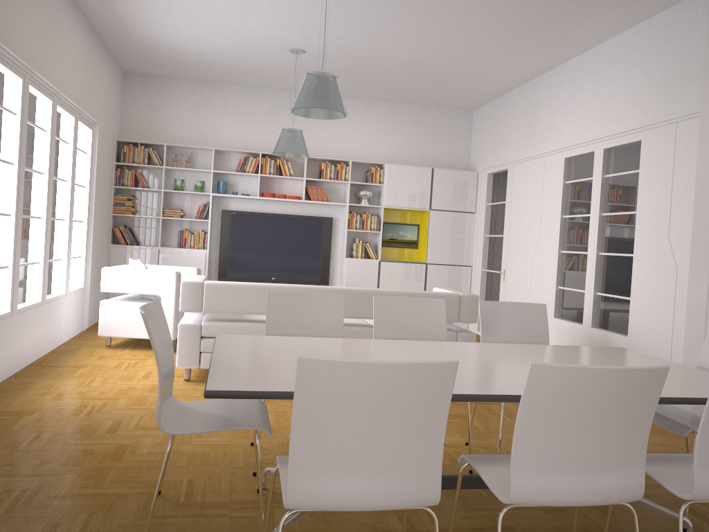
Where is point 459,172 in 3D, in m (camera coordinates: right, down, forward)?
(1.62, -1.25, 9.48)

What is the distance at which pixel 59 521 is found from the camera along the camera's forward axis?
2591 mm

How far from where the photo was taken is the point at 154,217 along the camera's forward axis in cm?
867

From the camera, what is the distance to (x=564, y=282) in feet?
22.9

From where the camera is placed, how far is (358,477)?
1.80m

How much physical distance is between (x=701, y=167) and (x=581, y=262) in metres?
2.09

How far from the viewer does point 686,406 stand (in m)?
3.38

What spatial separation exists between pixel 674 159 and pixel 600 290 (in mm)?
1575

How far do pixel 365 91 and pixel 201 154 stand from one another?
2.61m

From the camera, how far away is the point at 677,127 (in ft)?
17.2

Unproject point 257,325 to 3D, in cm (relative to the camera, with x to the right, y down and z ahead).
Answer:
(-82, 62, 519)

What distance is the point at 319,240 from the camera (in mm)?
9327

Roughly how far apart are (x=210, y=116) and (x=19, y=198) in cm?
453

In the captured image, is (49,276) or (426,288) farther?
(426,288)

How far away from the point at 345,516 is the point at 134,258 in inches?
262

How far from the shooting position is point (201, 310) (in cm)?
511

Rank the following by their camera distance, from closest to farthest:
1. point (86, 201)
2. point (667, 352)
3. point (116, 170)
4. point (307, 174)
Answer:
point (667, 352) → point (86, 201) → point (116, 170) → point (307, 174)

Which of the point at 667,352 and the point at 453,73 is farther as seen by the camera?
the point at 453,73

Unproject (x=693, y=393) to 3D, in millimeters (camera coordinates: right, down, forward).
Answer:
(1391, 574, 2519)

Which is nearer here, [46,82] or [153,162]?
[46,82]

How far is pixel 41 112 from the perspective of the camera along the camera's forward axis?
5.51 meters

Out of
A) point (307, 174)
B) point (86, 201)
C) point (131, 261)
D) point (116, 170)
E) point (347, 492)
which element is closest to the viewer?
point (347, 492)

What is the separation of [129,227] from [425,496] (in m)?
7.76
